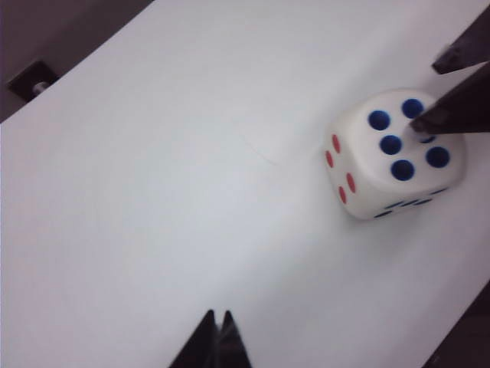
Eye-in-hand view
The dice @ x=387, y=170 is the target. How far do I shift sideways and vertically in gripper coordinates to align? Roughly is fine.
4 inches right / 1 inch down

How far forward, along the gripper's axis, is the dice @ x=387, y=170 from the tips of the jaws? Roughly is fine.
about 5 inches

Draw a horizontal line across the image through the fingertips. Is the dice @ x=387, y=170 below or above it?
above

